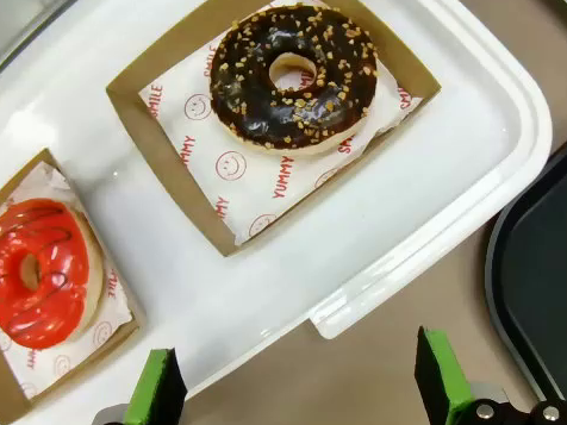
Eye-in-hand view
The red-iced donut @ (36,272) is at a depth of 24.1 centimetres.
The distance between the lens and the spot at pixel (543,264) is 21.7 centimetres.
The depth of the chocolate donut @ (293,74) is 23.9 centimetres.
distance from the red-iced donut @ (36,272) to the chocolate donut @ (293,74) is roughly 20.0 centimetres
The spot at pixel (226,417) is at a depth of 23.4 centimetres.
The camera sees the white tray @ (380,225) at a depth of 22.9 centimetres.
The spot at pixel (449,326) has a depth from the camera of 22.2 centimetres.
